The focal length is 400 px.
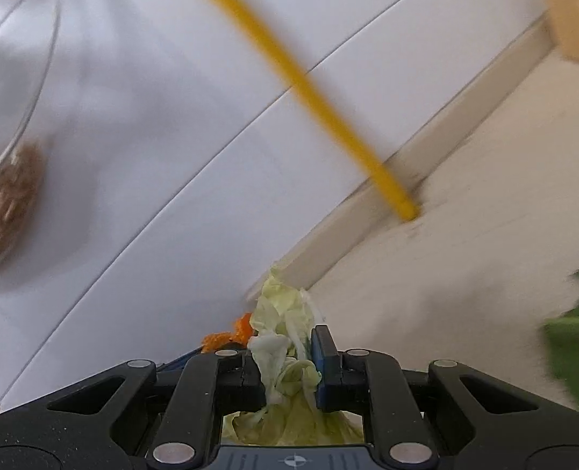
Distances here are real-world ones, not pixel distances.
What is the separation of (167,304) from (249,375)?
0.336m

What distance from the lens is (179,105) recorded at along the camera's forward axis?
338mm

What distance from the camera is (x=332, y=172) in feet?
1.323

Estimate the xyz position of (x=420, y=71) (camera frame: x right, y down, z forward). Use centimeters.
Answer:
(14.0, -17.7, 38.9)

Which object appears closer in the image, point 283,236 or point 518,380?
point 518,380

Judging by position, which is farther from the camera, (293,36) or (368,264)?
(368,264)

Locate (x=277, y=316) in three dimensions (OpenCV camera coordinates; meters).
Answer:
(-0.004, 0.029, 0.139)

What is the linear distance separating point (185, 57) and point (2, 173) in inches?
7.54

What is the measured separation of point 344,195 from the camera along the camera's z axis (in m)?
0.416

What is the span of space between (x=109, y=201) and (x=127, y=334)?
5.98 inches

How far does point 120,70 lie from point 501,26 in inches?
16.98

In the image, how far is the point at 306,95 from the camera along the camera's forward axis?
352 millimetres

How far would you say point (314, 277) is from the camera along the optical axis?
1.392ft

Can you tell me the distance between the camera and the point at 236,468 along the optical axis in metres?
0.052

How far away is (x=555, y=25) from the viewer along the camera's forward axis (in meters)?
0.345

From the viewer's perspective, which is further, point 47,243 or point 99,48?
point 47,243

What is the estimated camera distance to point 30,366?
1.256 feet

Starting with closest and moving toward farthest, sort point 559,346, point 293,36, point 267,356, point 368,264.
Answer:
point 267,356, point 559,346, point 293,36, point 368,264

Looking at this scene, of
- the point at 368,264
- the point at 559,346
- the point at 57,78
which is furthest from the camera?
the point at 368,264

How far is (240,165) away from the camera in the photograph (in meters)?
0.375

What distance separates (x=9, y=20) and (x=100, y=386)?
355 mm

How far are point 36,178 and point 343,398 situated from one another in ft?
1.080

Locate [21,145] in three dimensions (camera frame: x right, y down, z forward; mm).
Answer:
(-232, -78, 285)
